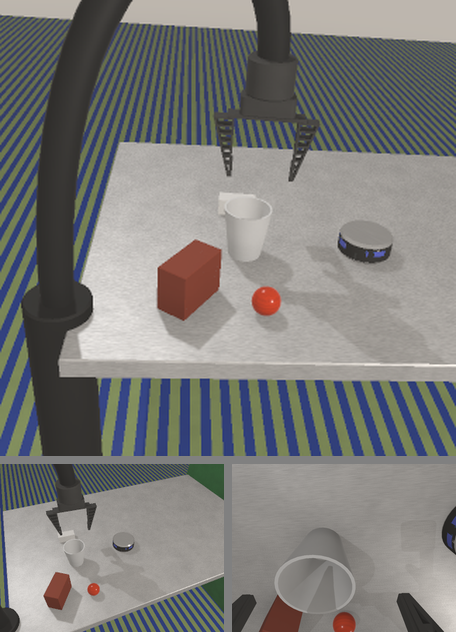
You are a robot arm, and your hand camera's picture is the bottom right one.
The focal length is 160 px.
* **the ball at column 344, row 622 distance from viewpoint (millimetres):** 253
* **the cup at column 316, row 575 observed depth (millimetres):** 197
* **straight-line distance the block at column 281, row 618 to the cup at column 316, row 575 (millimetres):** 83
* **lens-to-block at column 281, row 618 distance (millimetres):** 215
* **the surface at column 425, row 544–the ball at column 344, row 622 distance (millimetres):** 174
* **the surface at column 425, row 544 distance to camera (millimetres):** 215
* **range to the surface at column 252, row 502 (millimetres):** 181
